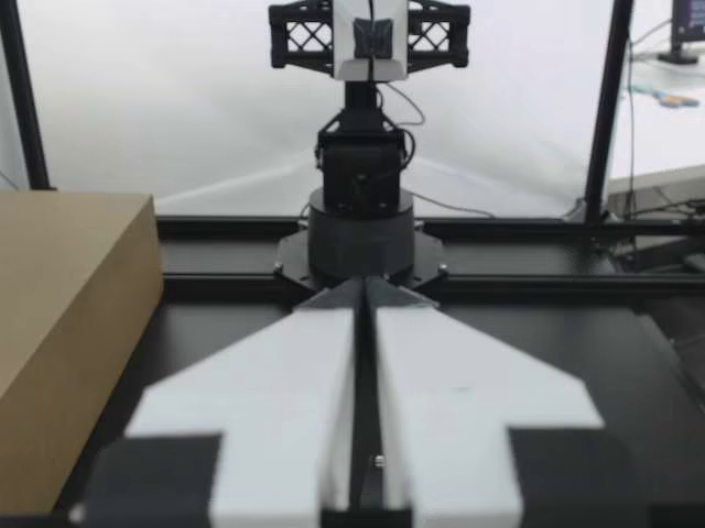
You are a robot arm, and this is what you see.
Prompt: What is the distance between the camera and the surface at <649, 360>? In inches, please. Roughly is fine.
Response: About 27 inches.

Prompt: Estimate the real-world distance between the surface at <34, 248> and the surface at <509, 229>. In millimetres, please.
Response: About 575 millimetres.

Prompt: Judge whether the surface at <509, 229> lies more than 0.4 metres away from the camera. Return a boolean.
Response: True

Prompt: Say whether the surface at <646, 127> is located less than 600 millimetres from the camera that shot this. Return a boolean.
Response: False

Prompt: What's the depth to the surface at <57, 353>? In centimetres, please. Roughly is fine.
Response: About 51 centimetres.

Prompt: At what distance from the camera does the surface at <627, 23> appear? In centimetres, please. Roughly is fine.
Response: About 83 centimetres.

